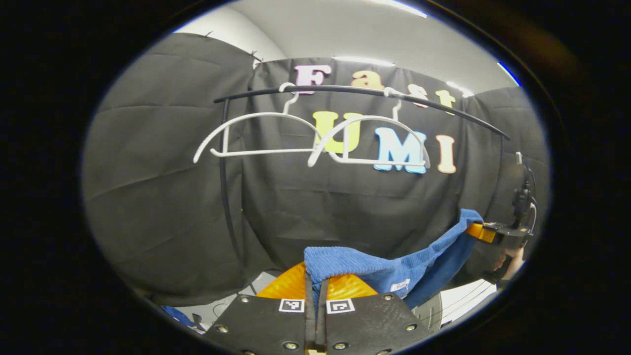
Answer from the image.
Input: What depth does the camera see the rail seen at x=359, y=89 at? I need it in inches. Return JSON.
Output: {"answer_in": 11.4}
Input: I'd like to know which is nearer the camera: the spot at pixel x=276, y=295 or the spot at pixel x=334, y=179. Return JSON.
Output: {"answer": "spot at pixel x=276, y=295"}
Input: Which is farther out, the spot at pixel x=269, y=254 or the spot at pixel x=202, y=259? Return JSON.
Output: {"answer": "spot at pixel x=269, y=254"}
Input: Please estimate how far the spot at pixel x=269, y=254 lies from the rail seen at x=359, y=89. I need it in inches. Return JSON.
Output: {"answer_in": 52.7}
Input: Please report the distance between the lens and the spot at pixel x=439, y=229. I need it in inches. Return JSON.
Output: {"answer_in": 36.2}
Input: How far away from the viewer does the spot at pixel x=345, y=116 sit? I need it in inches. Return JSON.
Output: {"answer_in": 38.1}
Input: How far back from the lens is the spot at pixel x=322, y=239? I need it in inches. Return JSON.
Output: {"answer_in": 39.4}
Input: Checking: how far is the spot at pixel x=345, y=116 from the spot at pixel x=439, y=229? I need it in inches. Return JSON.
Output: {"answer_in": 48.9}
